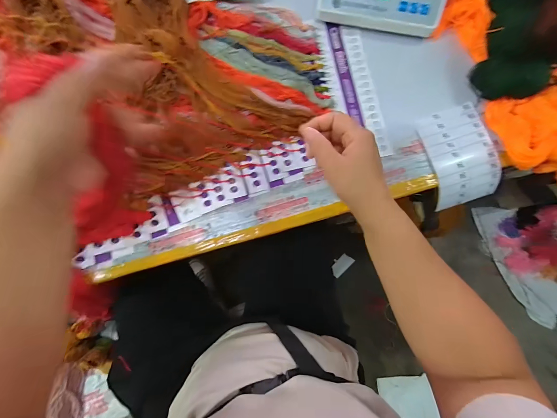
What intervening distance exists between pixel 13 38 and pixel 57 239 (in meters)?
0.310

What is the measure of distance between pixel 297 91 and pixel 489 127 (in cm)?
30.6

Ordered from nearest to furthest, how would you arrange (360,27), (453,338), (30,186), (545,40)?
1. (30,186)
2. (453,338)
3. (545,40)
4. (360,27)

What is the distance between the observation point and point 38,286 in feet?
0.728

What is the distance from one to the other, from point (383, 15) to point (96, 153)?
447 millimetres

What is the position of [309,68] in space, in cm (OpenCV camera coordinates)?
(4.9, -22.2, 40.6)

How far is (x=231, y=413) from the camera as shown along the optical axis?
0.277m

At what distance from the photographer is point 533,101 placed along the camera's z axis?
38.1cm

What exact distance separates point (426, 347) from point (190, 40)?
492mm

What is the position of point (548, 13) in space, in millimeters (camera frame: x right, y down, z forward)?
(344, -248, 329)

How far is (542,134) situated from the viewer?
374 millimetres

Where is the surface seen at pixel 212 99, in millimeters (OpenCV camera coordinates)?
(-94, -156, 369)

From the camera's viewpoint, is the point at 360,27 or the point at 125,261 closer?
the point at 125,261

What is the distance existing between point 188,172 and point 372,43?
0.359 m

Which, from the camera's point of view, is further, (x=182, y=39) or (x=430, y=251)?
(x=182, y=39)

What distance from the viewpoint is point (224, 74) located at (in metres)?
0.370

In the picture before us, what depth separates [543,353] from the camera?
0.947 m

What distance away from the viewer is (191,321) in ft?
2.023

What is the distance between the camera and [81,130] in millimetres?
211

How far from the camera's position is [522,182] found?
34.61 inches

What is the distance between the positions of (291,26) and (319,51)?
59 millimetres

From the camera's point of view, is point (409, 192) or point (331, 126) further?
point (409, 192)

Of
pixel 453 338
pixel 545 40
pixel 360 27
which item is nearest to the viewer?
pixel 453 338
